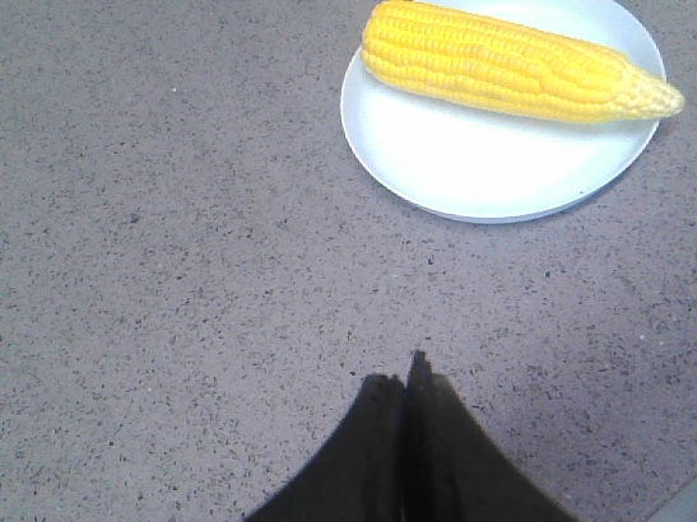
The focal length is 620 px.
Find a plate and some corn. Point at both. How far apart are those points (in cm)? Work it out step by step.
Plate: pixel (468, 164), depth ≈ 35.6 cm
Corn: pixel (426, 50), depth ≈ 34.9 cm
Difference across the image ≈ 6.7 cm
Depth difference = 35.6 - 34.9 = 0.7 cm
Distance = sqrt(difference across the image^2 + depth difference^2) = sqrt(6.7^2 + 0.7^2) = 6.7 cm
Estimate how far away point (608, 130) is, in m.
0.351
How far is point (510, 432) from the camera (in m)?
0.286
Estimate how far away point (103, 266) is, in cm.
36.3
